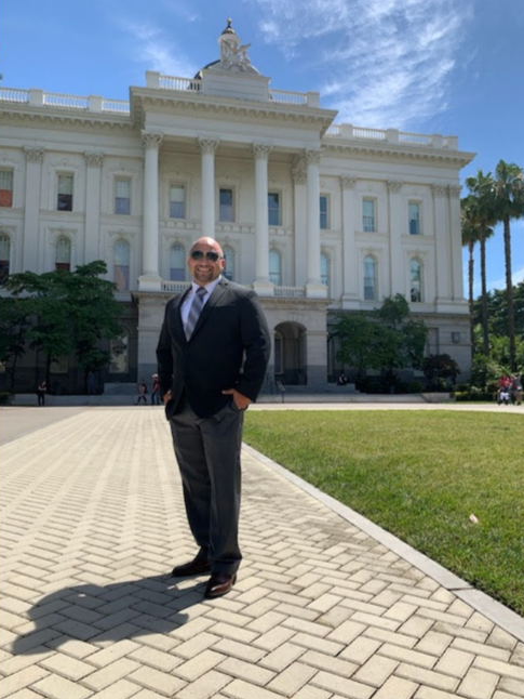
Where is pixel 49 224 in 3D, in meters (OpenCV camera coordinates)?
(-14.87, -8.72, 39.08)

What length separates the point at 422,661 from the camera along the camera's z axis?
2859 millimetres

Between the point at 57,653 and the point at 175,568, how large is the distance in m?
1.28

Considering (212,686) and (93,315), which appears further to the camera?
(93,315)

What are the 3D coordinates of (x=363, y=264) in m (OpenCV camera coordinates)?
(8.17, -6.83, 44.83)

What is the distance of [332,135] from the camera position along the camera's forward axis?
145ft

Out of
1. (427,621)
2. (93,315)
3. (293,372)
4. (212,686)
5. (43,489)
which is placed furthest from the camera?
(293,372)

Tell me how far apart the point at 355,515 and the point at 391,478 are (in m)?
1.65

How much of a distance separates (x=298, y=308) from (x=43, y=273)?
16738mm

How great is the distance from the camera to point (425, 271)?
150 feet

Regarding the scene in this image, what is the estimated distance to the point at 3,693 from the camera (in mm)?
2534

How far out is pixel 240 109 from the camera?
3815 centimetres

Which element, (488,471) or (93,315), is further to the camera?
(93,315)

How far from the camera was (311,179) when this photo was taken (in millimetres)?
39409

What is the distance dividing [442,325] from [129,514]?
137ft

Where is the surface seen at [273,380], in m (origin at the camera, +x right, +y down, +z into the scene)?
(0.78, 2.02, 36.66)

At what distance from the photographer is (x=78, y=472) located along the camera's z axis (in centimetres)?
860

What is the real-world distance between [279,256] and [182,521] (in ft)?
124

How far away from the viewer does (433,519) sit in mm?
5279

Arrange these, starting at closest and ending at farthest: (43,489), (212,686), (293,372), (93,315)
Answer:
1. (212,686)
2. (43,489)
3. (93,315)
4. (293,372)

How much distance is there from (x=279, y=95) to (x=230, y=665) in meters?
43.4

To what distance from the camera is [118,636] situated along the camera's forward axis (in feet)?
10.2

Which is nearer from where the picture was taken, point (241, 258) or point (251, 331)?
point (251, 331)
